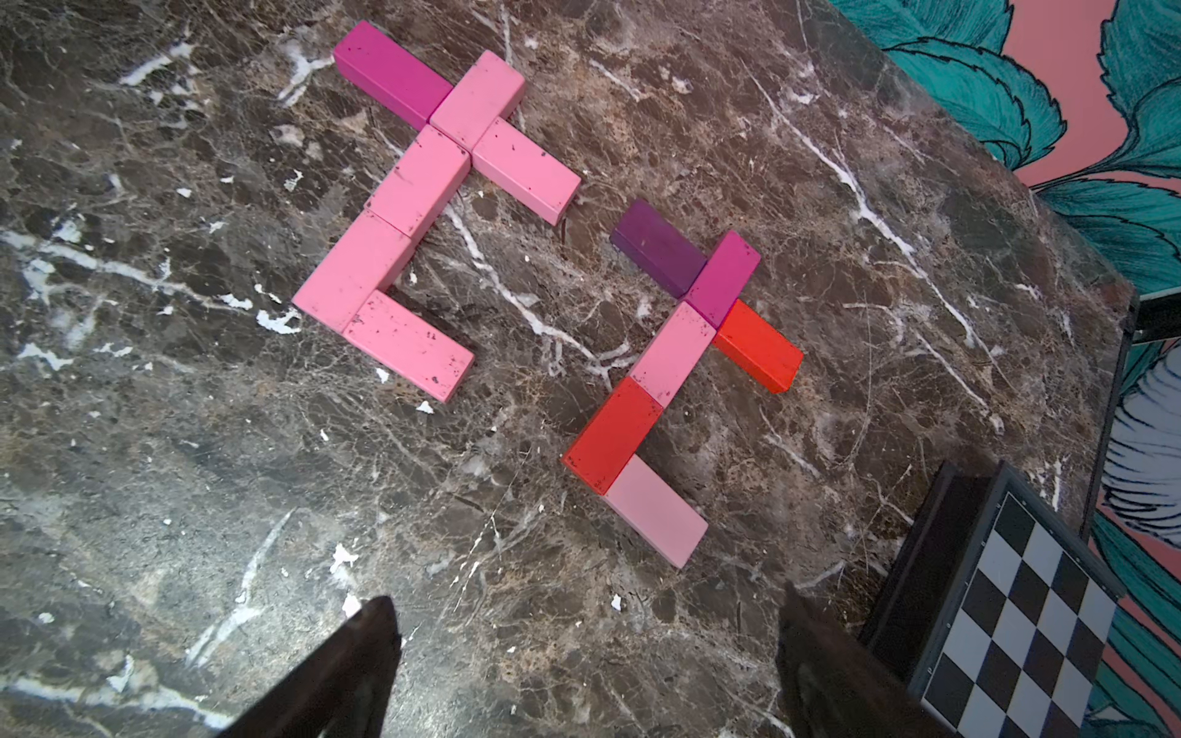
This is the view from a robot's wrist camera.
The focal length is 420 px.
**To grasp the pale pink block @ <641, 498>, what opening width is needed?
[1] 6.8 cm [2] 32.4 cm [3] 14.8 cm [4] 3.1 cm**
[4]

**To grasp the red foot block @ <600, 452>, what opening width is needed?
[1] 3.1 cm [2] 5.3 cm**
[1]

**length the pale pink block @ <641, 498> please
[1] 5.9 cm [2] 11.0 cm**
[1]

